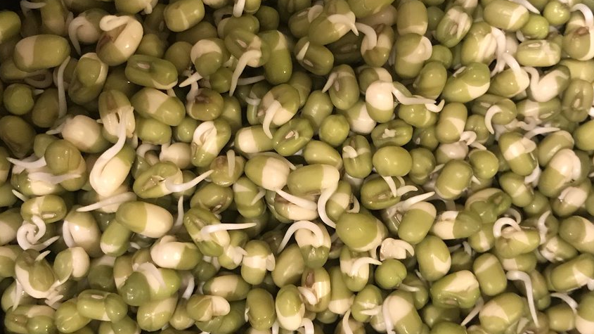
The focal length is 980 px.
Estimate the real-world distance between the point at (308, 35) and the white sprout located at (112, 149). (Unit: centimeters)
3.2 centimeters.

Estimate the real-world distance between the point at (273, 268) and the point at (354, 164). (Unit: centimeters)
1.9 centimeters.

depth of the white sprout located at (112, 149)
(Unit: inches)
5.1 inches.

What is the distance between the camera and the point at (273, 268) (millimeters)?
139 millimeters.

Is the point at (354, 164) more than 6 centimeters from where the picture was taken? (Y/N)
Y.

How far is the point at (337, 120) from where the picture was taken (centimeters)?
13.7 centimeters.

